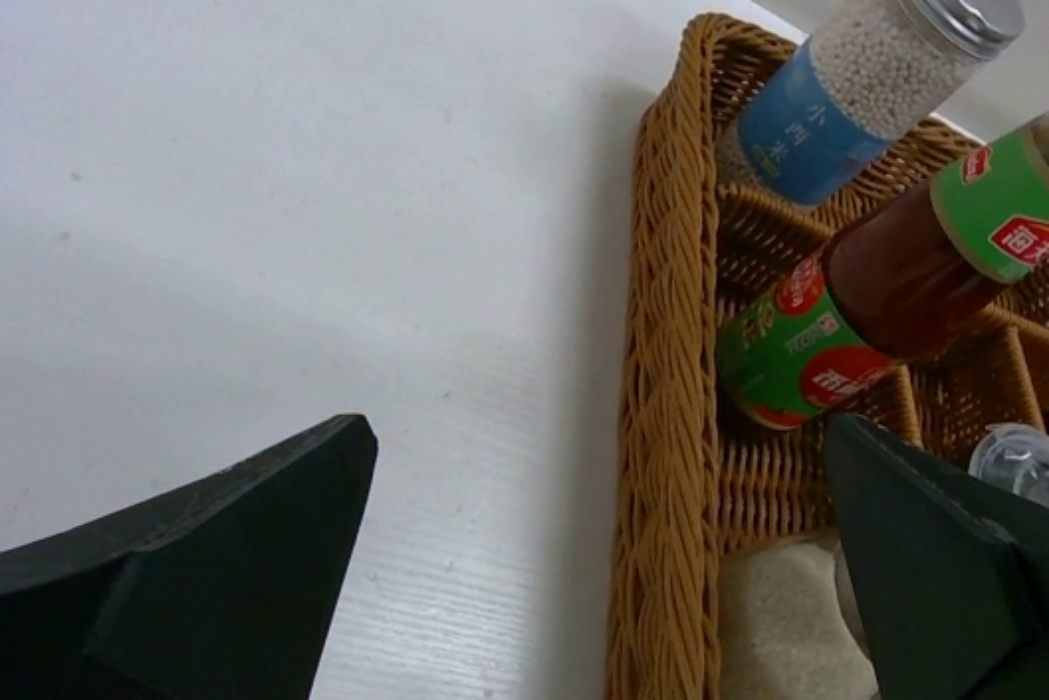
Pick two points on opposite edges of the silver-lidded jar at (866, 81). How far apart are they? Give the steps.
Actual size ≈ 5.6 cm
Endpoints: (815, 31), (911, 126)
Apparent size = sqrt((911 - 815)^2 + (126 - 31)^2) = 135 px
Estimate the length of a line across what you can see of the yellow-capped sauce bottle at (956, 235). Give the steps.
Actual size ≈ 4.2 cm
Endpoints: (924, 184), (995, 296)
Apparent size = sqrt((995 - 924)^2 + (296 - 184)^2) = 133 px
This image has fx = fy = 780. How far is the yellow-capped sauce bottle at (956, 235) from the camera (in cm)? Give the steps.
Distance = focal length * actual size / apparent size = 780 * 4.2 / 133 = 24.6 cm
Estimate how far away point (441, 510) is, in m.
0.259
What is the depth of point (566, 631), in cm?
26.0
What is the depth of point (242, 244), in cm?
27.0
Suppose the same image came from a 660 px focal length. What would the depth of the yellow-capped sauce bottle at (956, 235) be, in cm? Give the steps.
Distance = focal length * actual size / apparent size = 660 * 4.2 / 133 = 20.8 cm
